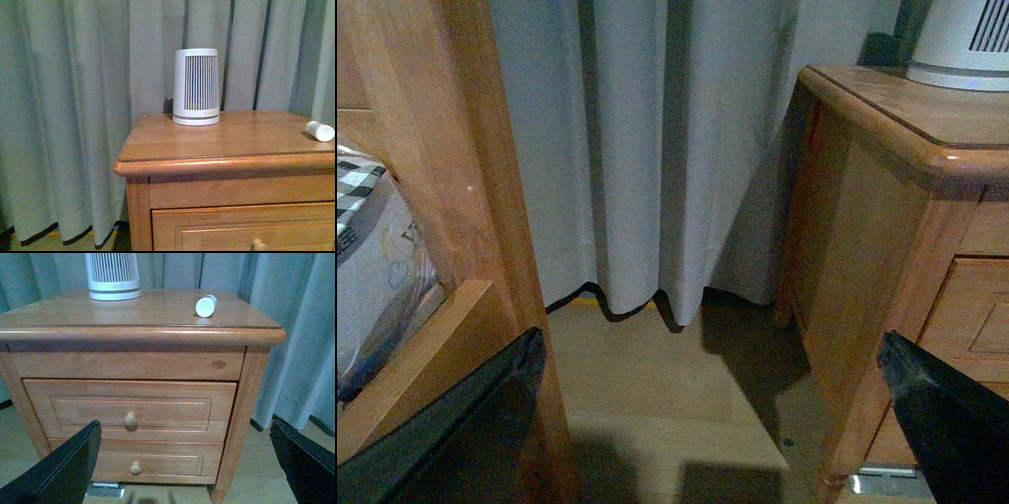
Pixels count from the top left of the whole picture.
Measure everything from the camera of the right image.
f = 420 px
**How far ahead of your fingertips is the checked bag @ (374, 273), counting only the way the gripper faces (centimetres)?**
14.1

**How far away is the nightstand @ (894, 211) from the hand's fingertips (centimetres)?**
34.6

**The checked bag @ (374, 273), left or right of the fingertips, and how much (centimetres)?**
left 19.3

